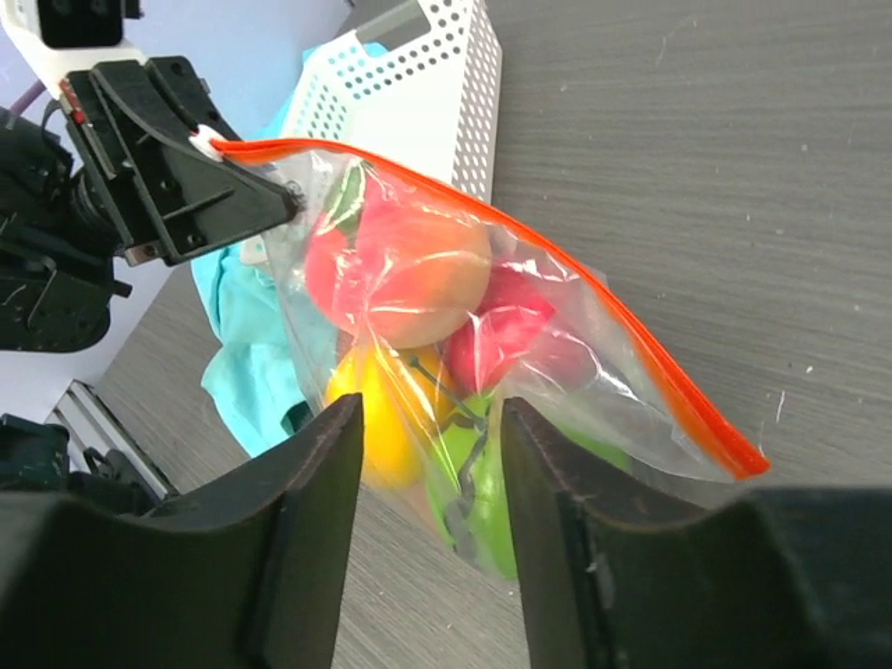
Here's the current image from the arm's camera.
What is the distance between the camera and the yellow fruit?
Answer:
20.1 cm
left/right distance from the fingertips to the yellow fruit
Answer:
left: 0.9 cm
